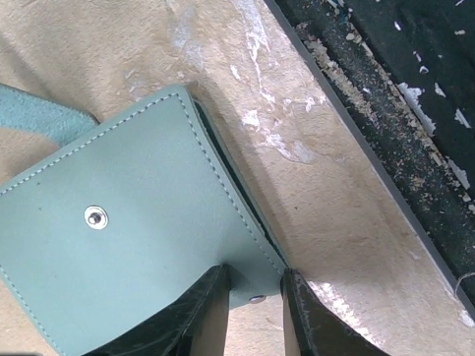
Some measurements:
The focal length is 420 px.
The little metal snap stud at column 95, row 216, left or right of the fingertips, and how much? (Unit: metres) 0.057 m to the left
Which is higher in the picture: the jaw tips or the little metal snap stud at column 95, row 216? the little metal snap stud at column 95, row 216
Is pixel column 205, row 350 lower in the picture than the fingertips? yes
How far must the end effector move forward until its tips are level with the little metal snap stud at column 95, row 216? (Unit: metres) 0.017 m
